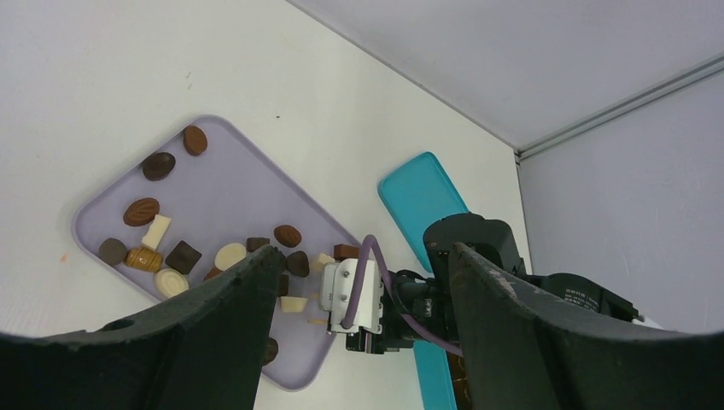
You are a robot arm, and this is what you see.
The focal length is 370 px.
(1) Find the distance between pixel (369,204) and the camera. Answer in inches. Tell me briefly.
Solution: The depth of pixel (369,204) is 23.5 in.
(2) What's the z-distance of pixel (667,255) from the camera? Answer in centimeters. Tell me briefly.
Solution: From the viewpoint of this photo, pixel (667,255) is 72.0 cm away.
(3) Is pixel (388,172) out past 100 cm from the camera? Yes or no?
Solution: No.
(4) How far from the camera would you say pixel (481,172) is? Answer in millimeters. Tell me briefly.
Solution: The camera is separated from pixel (481,172) by 848 mm.
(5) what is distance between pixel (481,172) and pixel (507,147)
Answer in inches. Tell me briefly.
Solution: Between pixel (481,172) and pixel (507,147), the distance is 7.1 in.
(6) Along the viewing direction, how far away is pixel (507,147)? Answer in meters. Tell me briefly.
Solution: The distance between the lens and pixel (507,147) is 0.970 m.
